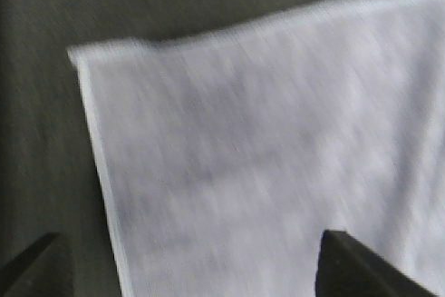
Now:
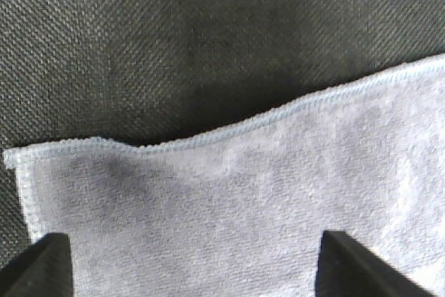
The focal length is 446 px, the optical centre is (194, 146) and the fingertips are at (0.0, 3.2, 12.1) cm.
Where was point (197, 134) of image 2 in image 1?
[204, 37]
